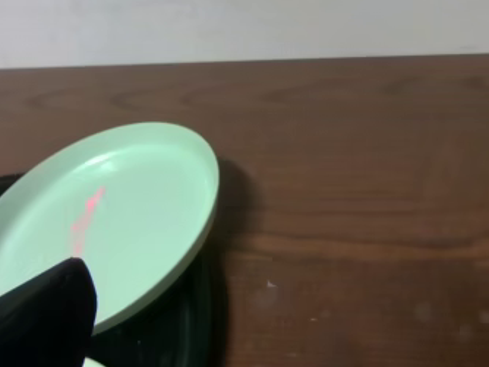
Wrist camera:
Relative to the gripper's fingertips, the round black tray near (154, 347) is positioned 9.4cm to the left, 16.4cm down and 12.1cm forward.
